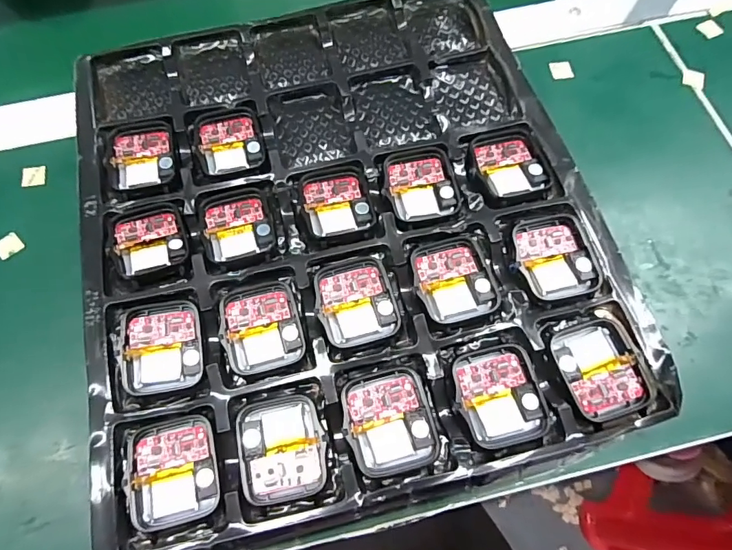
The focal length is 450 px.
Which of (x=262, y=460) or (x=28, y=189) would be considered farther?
(x=28, y=189)

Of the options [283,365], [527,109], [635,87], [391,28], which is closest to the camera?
[283,365]

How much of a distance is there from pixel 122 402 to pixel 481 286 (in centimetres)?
17.9

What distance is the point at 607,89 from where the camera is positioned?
1.158 ft

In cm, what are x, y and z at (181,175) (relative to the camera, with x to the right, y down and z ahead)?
(-10.3, -5.5, 24.3)

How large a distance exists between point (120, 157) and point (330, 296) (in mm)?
147

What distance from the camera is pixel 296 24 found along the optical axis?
11.65 inches

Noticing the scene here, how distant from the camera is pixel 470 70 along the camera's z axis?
28.0cm

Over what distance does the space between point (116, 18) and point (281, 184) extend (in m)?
0.941

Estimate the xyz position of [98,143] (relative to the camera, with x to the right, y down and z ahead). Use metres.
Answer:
(-0.153, -0.075, 0.245)

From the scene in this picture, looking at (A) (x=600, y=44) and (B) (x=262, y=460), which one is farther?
(A) (x=600, y=44)

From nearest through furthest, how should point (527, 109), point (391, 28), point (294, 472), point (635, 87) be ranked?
point (294, 472)
point (527, 109)
point (391, 28)
point (635, 87)

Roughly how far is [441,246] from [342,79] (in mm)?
121

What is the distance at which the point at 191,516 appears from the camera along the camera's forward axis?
181mm

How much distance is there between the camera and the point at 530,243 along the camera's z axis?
233 millimetres

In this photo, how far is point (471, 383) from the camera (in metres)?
0.208

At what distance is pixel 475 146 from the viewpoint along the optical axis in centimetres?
25.7

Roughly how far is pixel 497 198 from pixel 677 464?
79.2 cm

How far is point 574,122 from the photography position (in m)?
0.344

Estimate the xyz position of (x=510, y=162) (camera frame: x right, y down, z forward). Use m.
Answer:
(0.079, -0.062, 0.255)

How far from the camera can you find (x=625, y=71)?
35.9 cm

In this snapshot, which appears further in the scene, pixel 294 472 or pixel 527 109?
pixel 527 109

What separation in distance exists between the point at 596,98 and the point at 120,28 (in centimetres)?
97.0
